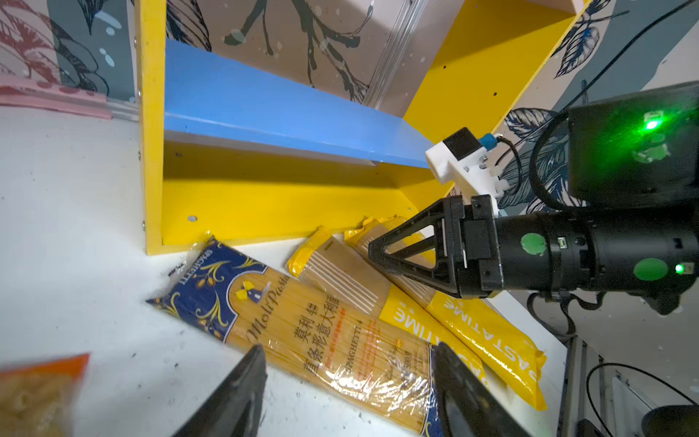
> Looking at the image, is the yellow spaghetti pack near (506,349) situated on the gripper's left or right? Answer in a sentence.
Horizontally, the yellow spaghetti pack near (506,349) is offset from the gripper to the right.
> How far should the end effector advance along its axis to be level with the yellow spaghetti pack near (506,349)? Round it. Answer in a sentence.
For the fingertips to be even with the yellow spaghetti pack near (506,349), the arm must advance 14 cm.
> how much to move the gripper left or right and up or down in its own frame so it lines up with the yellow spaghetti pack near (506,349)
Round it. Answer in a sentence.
In the gripper frame, pointing the fingers straight at the yellow spaghetti pack near (506,349) calls for a shift of 20 cm right and 19 cm down.
